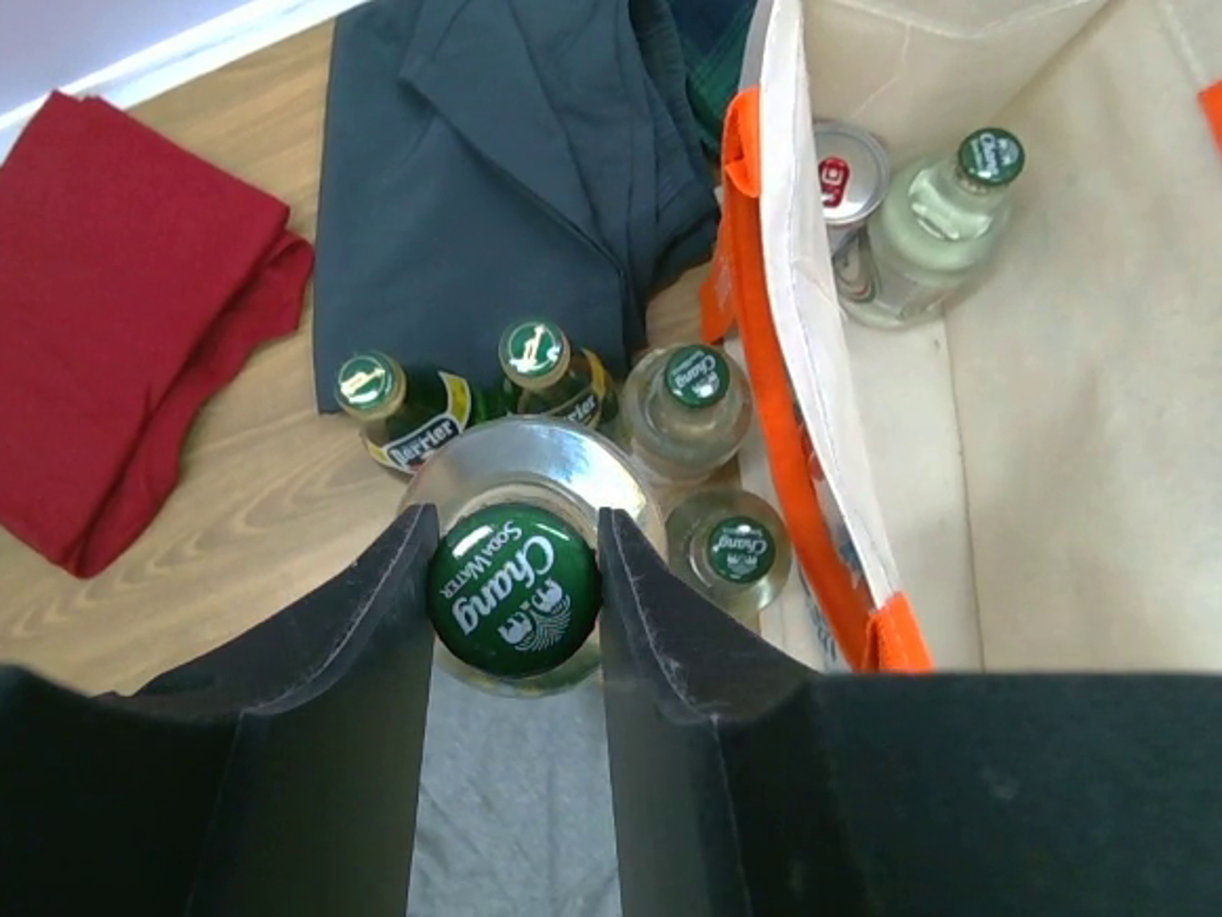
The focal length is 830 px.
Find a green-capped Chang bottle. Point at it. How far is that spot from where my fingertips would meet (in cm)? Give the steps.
Where the fingertips would meet: pixel (519, 526), depth ≈ 14.9 cm
Green-capped Chang bottle: pixel (934, 232), depth ≈ 39.0 cm
Forward = object depth − fingertip depth = 39.0 − 14.9 = 24.1 cm
Right of the fingertips ≈ 18.8 cm
Down from the fingertips ≈ -10.9 cm
Straight-line distance = √(forward² + right² + down²) = √(24.1² + 18.8² + (-10.9)²) = 32.5 cm
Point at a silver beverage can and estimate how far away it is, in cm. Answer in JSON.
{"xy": [854, 160], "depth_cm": 39.0}
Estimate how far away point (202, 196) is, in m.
0.542
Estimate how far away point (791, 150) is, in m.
0.293
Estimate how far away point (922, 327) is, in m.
0.505
